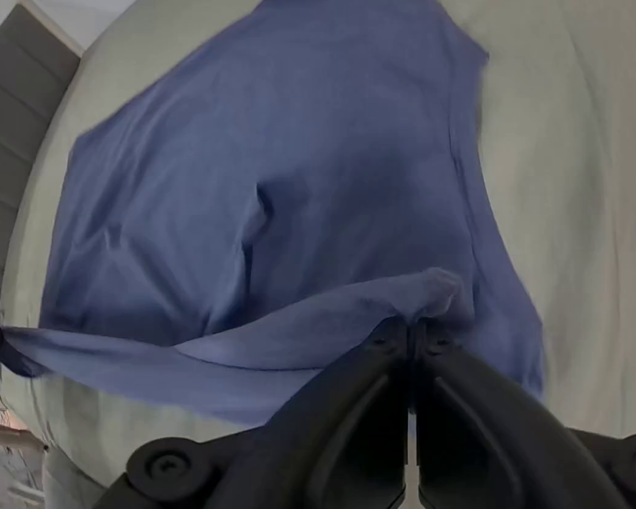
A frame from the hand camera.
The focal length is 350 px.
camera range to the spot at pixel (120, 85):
54.7 cm.
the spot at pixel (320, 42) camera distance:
29.1 cm.
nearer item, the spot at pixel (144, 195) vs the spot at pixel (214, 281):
The spot at pixel (214, 281).
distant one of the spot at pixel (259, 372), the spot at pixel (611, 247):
The spot at pixel (259, 372).
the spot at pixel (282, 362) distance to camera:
20.6 cm.
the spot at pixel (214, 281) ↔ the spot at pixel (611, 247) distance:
27.1 cm.
